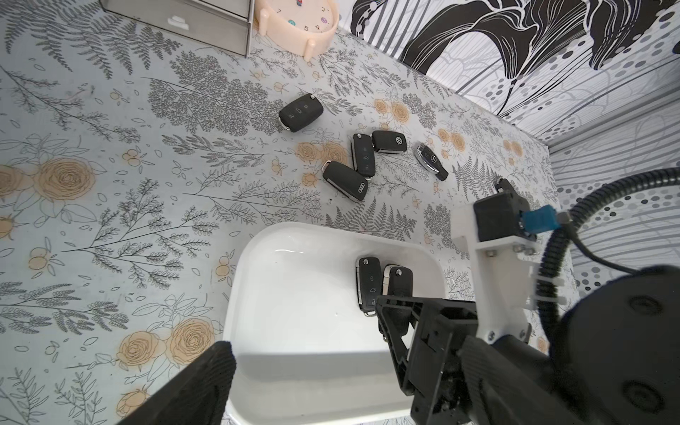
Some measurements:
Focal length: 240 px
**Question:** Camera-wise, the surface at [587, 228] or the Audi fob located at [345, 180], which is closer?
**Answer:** The Audi fob located at [345, 180].

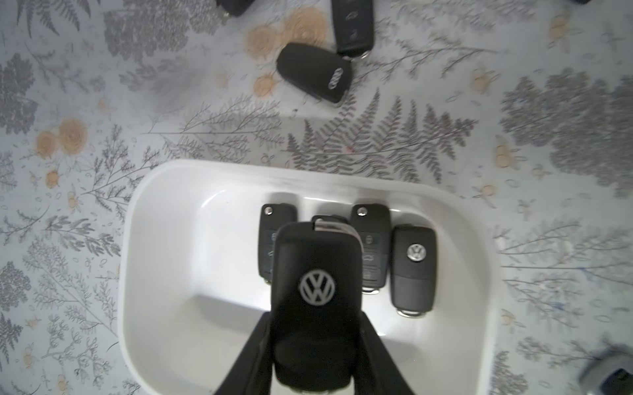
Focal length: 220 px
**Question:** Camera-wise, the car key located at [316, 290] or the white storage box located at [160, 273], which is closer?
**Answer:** The car key.

